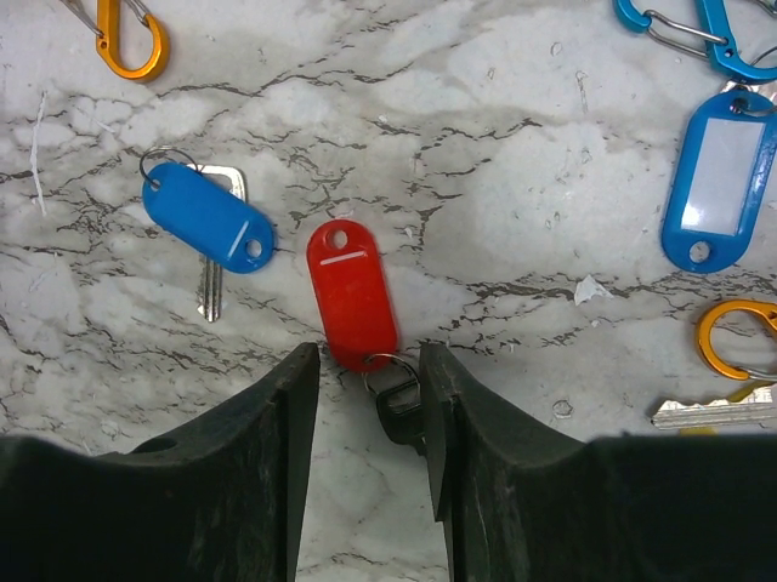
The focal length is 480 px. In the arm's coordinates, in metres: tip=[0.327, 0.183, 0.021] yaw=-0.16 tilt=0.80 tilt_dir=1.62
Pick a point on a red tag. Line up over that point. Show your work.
Red tag: pixel (353, 292)
Going straight down, the gripper lands at: (370, 350)
Gap right in the picture ≈ -0.005 m
Gap up in the picture ≈ 0.017 m
Picture right, in the arm's axes = (cos(yaw), sin(yaw)) = (cos(-0.16), sin(-0.16)) = (0.987, -0.159)
Picture up, in the arm's axes = (-sin(yaw), cos(yaw)) = (0.159, 0.987)
Move = gap right × picture right + gap up × picture up = -0.005 × (0.987, -0.159) + 0.017 × (0.159, 0.987) = (-0.002, 0.018) m
Goal = tip + move = (0.327, 0.183) + (-0.002, 0.018) = (0.325, 0.201) m
Length of the move = √((-0.002)² + 0.018²) = 0.018 m
Lined up before moving (within 0.02 m)? 0.018 < 0.02, so yes
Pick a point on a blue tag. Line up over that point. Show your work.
Blue tag: pixel (208, 218)
Going straight down, the gripper lands at: (370, 350)
Gap right in the picture ≈ -0.052 m
Gap up in the picture ≈ 0.041 m
Picture right, in the arm's axes = (cos(yaw), sin(yaw)) = (cos(-0.16), sin(-0.16)) = (0.987, -0.159)
Picture up, in the arm's axes = (-sin(yaw), cos(yaw)) = (0.159, 0.987)
Move = gap right × picture right + gap up × picture up = -0.052 × (0.987, -0.159) + 0.041 × (0.159, 0.987) = (-0.045, 0.049) m
Goal = tip + move = (0.327, 0.183) + (-0.045, 0.049) = (0.282, 0.232) m
Length of the move = √((-0.045)² + 0.049²) = 0.067 m
Lined up before moving (within 0.02 m)? 0.067 ≥ 0.02, so no
